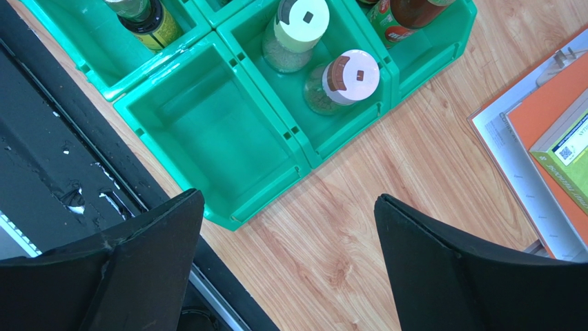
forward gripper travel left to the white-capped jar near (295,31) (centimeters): 17.6
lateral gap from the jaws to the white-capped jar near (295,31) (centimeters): 0.4 right
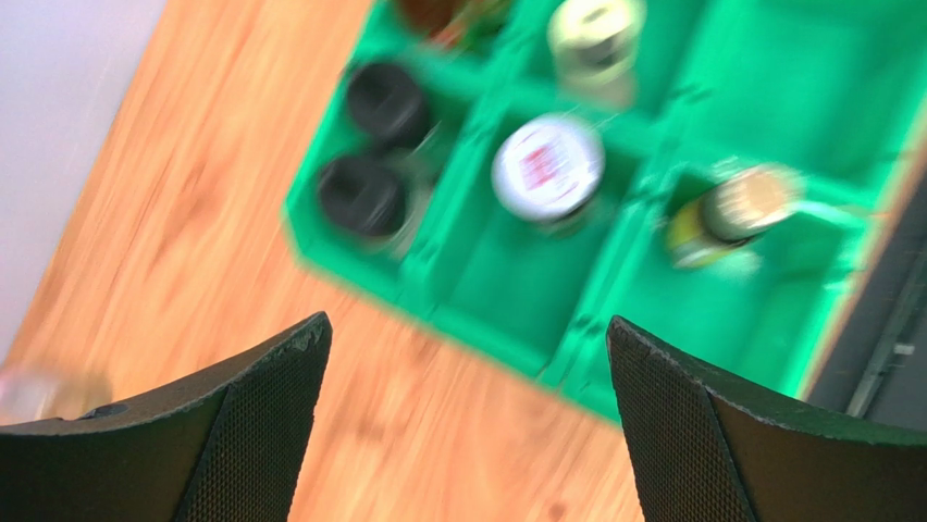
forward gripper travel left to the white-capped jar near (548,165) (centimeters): 15.1
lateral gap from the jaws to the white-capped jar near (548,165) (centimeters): 4.7 right
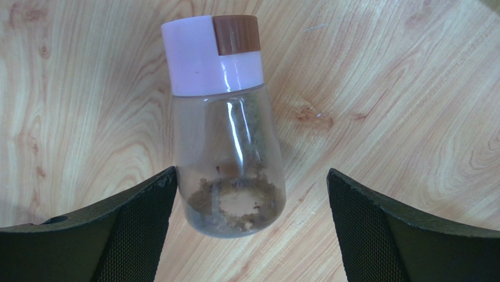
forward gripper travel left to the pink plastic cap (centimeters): 1.1
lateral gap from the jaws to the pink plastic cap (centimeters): 1.9 left
